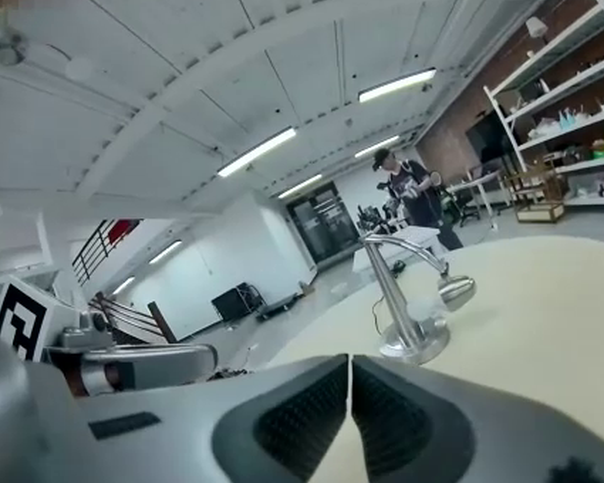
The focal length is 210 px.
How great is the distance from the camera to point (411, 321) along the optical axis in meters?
0.349

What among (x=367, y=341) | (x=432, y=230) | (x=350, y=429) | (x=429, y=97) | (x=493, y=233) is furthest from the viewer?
(x=429, y=97)

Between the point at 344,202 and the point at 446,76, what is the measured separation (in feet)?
11.646

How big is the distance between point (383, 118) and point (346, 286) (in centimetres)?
387.7

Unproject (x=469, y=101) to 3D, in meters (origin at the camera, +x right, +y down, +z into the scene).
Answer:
(3.158, -2.909, 2.978)

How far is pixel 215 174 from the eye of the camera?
12.682 ft

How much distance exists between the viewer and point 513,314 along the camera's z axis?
26.4cm

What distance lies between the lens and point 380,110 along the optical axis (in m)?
3.845

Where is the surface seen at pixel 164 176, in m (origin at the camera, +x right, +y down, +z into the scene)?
(-2.115, -0.964, 3.064)

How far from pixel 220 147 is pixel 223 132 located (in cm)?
26.7

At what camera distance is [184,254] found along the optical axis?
521.3 cm

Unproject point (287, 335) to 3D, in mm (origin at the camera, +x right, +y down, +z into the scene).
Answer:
(-251, 1405, 3082)

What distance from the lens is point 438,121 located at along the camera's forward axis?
4391 mm

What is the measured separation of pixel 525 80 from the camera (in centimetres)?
145.3

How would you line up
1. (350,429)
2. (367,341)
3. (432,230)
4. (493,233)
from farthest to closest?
(493,233), (432,230), (367,341), (350,429)

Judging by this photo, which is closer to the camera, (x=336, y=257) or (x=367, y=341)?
(x=367, y=341)

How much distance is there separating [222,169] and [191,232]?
9.253ft

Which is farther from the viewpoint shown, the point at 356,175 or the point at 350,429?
the point at 356,175

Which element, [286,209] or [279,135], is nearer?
[279,135]

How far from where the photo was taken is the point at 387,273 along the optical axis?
1.187 ft

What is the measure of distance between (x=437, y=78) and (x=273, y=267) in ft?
17.182

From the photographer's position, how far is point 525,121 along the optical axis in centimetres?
182.0

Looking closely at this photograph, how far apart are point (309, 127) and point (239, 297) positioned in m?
3.832
